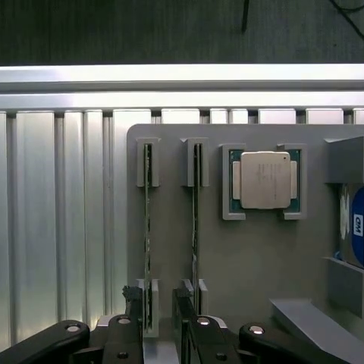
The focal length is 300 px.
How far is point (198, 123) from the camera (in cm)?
24.3
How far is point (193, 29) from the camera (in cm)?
108.5
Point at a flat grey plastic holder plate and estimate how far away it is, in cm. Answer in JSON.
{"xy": [257, 266], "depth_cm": 23.8}
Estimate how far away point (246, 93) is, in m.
0.25
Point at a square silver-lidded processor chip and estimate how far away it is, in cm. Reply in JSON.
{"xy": [265, 180], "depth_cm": 22.3}
